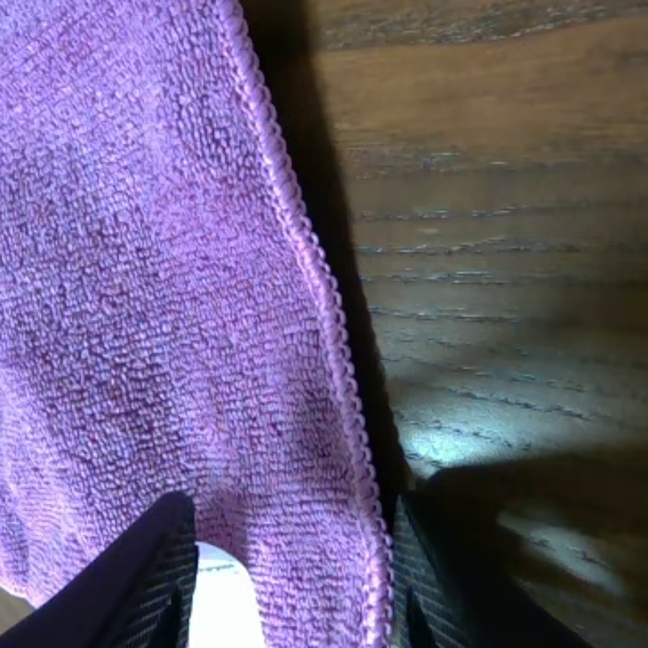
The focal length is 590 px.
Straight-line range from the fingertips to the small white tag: 0.039 metres.
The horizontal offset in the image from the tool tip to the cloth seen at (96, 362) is 0.041 metres left.
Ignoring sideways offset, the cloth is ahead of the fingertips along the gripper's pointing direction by 0.034 metres.
